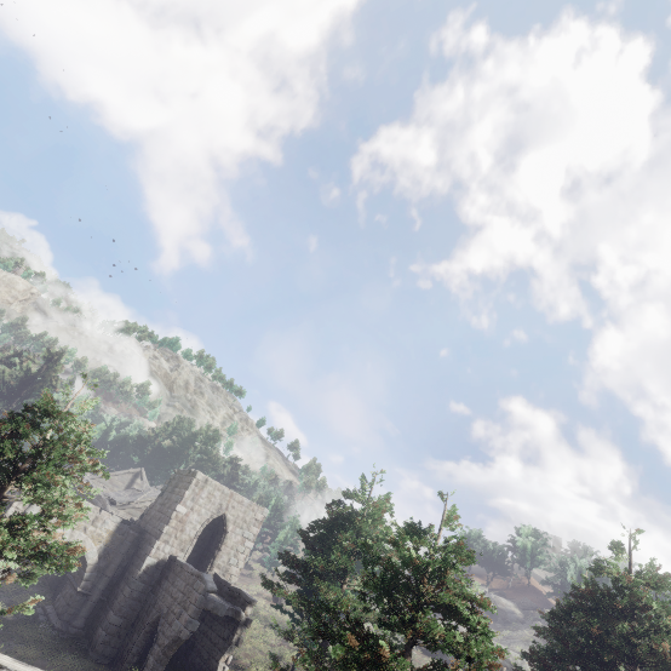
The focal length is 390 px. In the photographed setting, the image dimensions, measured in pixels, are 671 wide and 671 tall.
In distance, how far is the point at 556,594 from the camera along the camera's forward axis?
67.9m

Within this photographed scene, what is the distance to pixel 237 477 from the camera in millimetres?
75343

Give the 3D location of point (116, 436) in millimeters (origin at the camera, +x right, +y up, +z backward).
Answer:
(-34852, -16215, -61645)

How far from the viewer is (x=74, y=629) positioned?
2112 cm

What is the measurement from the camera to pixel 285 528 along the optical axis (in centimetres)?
6047

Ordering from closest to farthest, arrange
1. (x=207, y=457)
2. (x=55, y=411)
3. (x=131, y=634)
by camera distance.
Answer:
(x=55, y=411) < (x=131, y=634) < (x=207, y=457)

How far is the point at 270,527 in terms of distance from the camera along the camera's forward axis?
6865 centimetres

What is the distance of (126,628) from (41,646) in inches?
146

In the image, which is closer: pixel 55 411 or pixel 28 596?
pixel 55 411

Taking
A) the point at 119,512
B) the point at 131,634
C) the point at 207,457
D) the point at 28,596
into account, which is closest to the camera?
the point at 131,634

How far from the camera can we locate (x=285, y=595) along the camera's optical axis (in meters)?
16.7

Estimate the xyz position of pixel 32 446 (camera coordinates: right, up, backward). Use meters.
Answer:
(-9.77, -3.59, -12.45)

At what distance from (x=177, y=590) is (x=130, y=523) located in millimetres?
8363

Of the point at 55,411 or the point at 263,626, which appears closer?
the point at 55,411

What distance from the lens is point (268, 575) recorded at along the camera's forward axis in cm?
6331

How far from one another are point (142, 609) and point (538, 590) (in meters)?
88.1

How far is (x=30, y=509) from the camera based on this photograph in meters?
20.9

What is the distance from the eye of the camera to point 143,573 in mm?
21851

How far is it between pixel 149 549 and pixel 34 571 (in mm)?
11298

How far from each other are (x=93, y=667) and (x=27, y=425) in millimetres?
14787

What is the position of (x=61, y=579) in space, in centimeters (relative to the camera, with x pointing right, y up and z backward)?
(-1956, -1742, -2775)

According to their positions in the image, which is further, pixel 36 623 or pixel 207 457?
pixel 207 457

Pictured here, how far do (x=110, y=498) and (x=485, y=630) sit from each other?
108 ft
